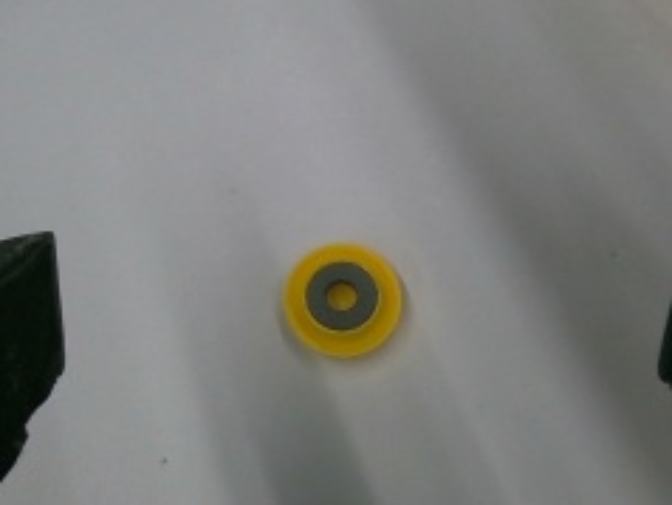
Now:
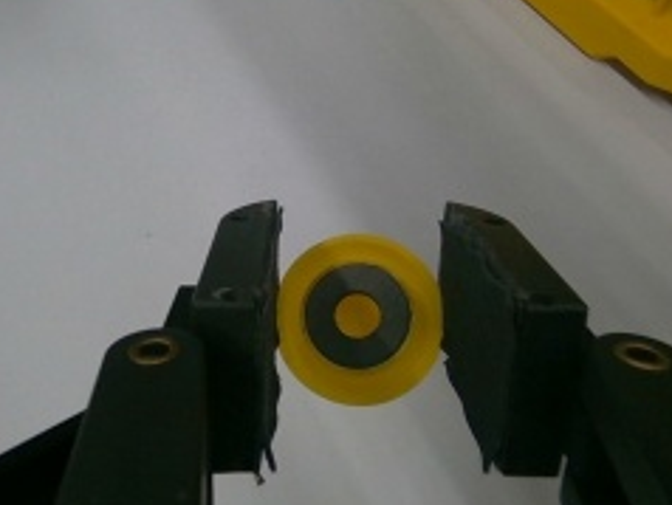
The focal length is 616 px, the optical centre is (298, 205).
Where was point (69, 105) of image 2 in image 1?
[144, 25]
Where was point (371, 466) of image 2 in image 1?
[494, 501]
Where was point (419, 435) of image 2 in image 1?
[552, 471]
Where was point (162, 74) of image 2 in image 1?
[255, 0]
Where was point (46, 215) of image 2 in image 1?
[115, 154]
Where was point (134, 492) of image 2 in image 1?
on the gripper
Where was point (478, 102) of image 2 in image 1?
[634, 78]
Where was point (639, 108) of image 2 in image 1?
out of view
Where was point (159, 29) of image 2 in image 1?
out of view
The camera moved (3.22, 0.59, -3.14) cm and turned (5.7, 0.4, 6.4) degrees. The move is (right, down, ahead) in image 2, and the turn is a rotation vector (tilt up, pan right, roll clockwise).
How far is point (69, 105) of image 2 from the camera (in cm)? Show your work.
Match in image 1: (144, 25)
Lens distortion: small
Without the rotation = (144, 25) rotated by (-5.7, -0.4, -6.4) degrees = (128, 107)
Parallax in x = 128 - 69 = 59 px
Pixels from centre = 128 - 298 = -170 px
Depth = (focal length × move right - pixels from centre × move ahead) / parallax = (616 × 3.22 - (-170) × (-3.14)) / 59 = (1983.52 - 533.8) / 59 = 1449.72 / 59 = 24.6 cm
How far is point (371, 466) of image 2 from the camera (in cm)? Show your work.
Match in image 1: (494, 501)
Lens distortion: small
Without the rotation = (494, 501) rotated by (-5.7, -0.4, -6.4) degrees = (536, 554)
Parallax in x = 536 - 371 = 165 px
Pixels from centre = 536 - 298 = 238 px
Depth = (focal length × move right - pixels from centre × move ahead) / parallax = (616 × 3.22 - 238 × (-3.14)) / 165 = (1983.52 - (-747.32)) / 165 = 2730.84 / 165 = 16.6 cm
